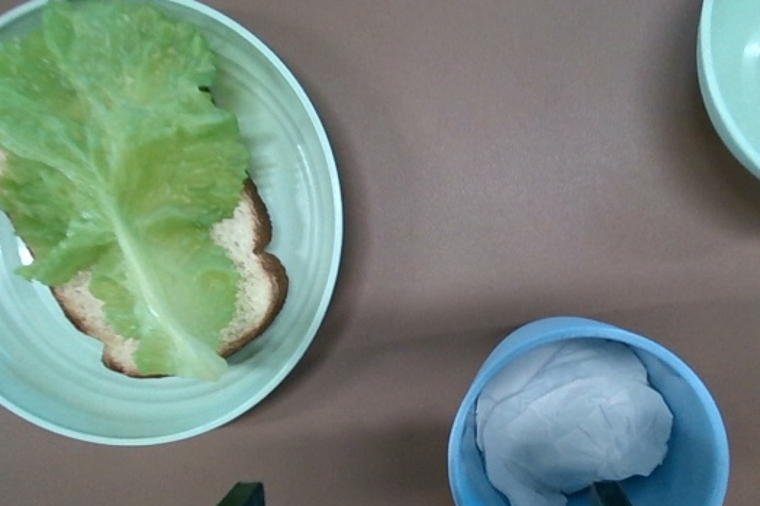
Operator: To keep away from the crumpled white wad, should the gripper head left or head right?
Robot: left
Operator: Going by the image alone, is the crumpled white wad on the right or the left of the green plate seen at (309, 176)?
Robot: right
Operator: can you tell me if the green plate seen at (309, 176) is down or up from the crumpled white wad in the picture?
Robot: up
